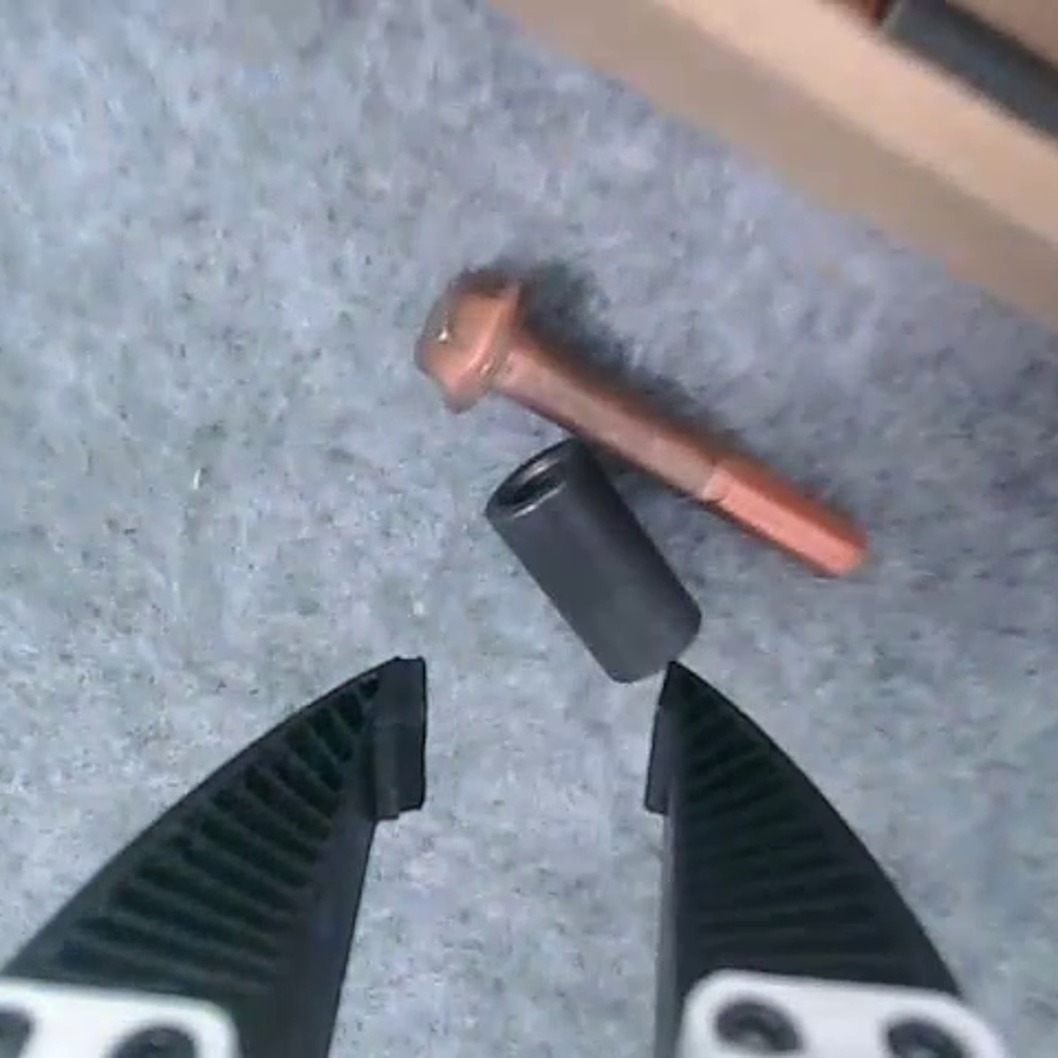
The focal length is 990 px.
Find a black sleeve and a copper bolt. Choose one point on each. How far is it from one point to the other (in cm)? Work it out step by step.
Black sleeve: at (591, 560), depth: about 14.3 cm
Copper bolt: at (631, 439), depth: about 14.2 cm
Difference across the image: about 1.8 cm
Depth difference = 14.3 - 14.2 = 0.1 cm
Total distance = sqrt(difference across the image^2 + depth difference^2) = sqrt(1.8^2 + 0.1^2) = 1.8 cm
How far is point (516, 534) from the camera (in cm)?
14.2
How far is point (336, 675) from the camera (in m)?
0.167
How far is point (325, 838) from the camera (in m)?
0.096
